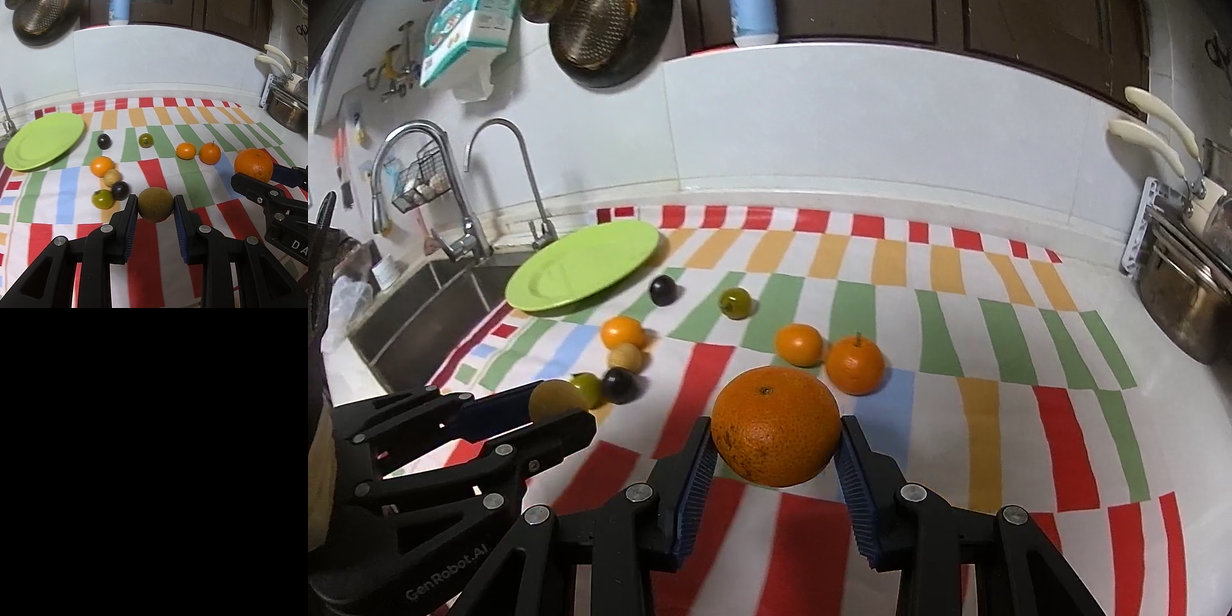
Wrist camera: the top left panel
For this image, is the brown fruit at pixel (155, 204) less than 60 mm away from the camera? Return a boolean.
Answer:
false
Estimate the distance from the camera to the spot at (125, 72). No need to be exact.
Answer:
roughly 418 mm
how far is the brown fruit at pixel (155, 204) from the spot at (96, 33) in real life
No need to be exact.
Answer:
roughly 449 mm
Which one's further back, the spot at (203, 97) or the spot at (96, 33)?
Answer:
the spot at (203, 97)
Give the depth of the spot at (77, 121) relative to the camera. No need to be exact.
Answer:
roughly 345 mm
